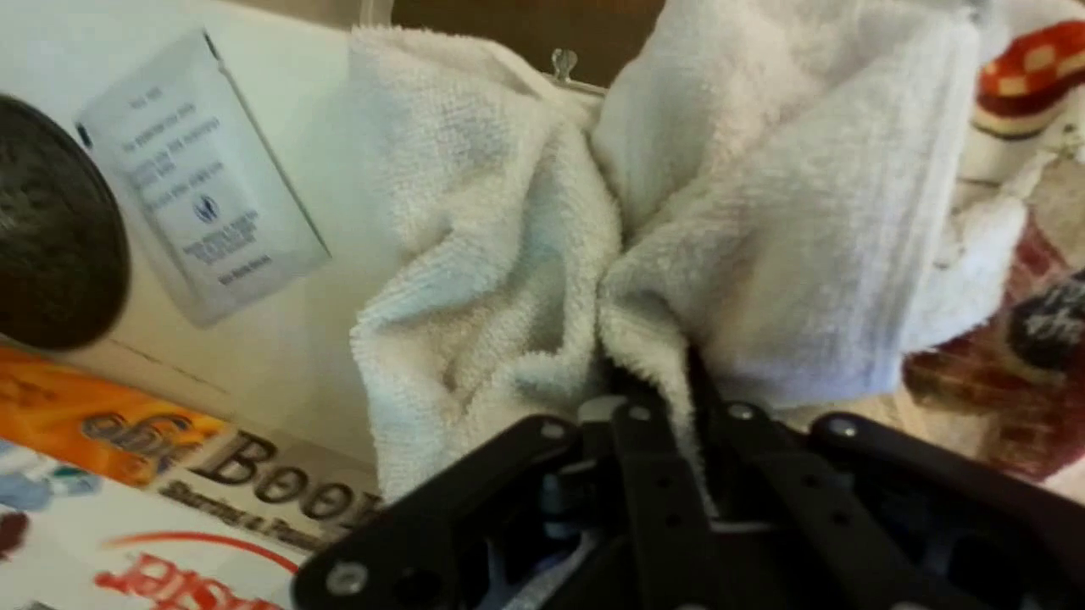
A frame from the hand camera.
Query: If you measured the flat packet with a tape, what would you get along its longest side?
Result: approximately 8 centimeters
Query: Could you estimate how far the flat packet is from the camera?
Result: approximately 20 centimeters
